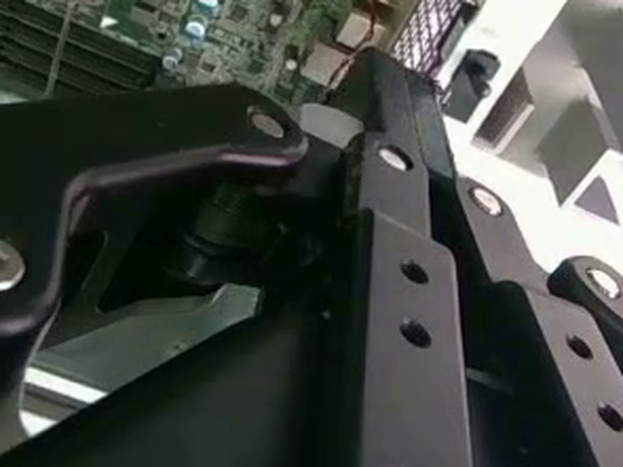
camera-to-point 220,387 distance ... 8 cm
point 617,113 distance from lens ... 33 cm
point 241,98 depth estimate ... 11 cm
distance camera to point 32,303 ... 7 cm
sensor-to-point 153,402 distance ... 7 cm
